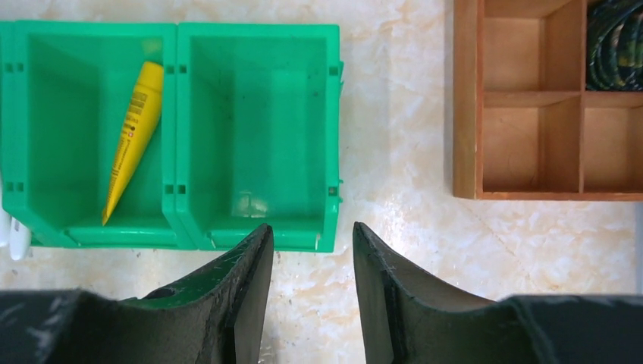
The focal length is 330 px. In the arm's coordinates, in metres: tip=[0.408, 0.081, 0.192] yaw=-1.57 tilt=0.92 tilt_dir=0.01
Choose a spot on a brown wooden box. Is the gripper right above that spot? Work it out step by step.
Brown wooden box: pixel (465, 114)
Where the gripper would land: (319, 214)
Gap right in the image ≈ 0.131 m
Gap up in the image ≈ 0.090 m
Image right, in the arm's axes = (cos(yaw), sin(yaw)) = (cos(-1.57), sin(-1.57)) = (0.001, -1.000)
Image up, in the arm's axes = (-sin(yaw), cos(yaw)) = (1.000, 0.001)
Move = gap right × image right + gap up × image up = 0.131 × (0.001, -1.000) + 0.090 × (1.000, 0.001) = (0.090, -0.131) m
Target = tip + move = (0.408, 0.081) + (0.090, -0.131) = (0.498, -0.050) m
Distance to move = √(0.090² + (-0.131)²) = 0.159 m
Lined up (within 0.02 m)? 0.159 ≥ 0.02, so no
